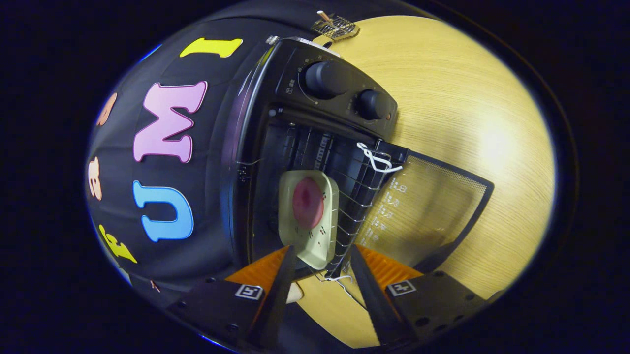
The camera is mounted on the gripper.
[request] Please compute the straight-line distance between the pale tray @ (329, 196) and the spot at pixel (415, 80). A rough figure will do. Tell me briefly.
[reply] About 0.25m apart.
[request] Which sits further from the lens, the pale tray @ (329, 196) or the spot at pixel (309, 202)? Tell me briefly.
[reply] The more distant is the spot at pixel (309, 202).
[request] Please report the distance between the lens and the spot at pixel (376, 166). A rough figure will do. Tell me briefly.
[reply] Roughly 0.17m.
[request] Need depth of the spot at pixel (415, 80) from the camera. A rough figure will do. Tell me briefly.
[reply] Depth: 0.17m.
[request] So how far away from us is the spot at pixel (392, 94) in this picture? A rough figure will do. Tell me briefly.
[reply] I'd estimate 0.21m.
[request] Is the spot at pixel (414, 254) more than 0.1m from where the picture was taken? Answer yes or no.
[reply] yes
